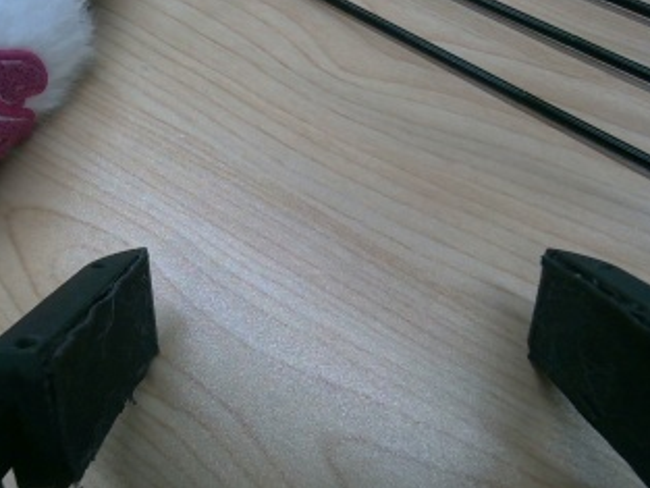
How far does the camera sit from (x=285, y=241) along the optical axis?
0.111 m

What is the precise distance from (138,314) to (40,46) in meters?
0.090

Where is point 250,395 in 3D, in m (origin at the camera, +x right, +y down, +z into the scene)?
(-0.016, 0.032, 0.094)

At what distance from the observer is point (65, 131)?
4.95 inches

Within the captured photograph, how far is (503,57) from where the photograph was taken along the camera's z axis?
14.5cm

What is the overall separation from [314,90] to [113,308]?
0.304ft

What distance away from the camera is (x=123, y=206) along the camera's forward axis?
11.4 cm

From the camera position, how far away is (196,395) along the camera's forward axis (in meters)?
0.093

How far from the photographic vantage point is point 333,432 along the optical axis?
9.1 centimetres

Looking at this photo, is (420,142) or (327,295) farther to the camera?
(420,142)

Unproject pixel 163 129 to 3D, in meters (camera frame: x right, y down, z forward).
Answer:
(-0.046, -0.033, 0.127)

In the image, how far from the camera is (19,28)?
0.113 meters

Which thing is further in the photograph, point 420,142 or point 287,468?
point 420,142

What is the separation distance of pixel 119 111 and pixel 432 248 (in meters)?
0.097

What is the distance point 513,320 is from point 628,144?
2.61 inches

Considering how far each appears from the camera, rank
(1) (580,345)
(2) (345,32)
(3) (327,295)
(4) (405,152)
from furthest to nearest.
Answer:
(2) (345,32), (4) (405,152), (3) (327,295), (1) (580,345)

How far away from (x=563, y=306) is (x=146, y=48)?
0.139 metres

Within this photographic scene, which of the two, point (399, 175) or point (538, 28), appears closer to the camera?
point (399, 175)

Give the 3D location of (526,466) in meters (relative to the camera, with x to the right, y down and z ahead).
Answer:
(0.039, 0.043, 0.090)

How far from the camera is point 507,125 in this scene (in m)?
0.132

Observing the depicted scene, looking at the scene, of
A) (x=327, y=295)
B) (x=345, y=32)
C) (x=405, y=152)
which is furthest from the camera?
(x=345, y=32)

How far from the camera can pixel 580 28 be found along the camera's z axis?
152mm

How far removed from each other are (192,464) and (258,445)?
1.3 centimetres
